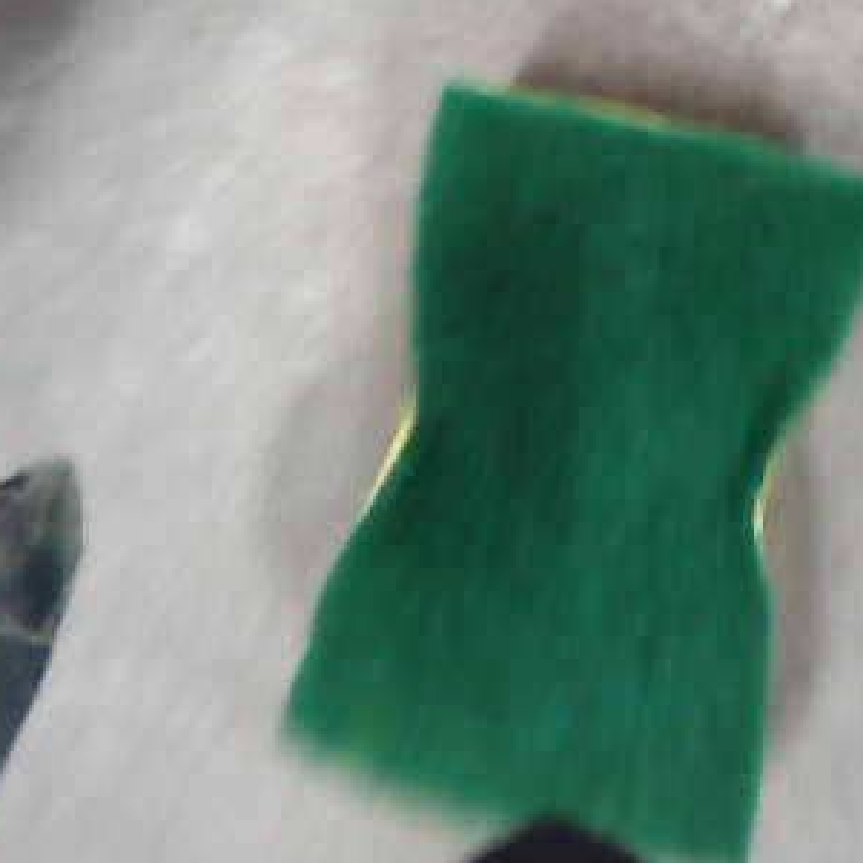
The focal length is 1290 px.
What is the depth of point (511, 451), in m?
0.18
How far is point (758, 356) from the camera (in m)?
0.18
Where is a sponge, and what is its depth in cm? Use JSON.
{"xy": [597, 477], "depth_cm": 18.1}
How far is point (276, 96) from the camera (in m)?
0.22
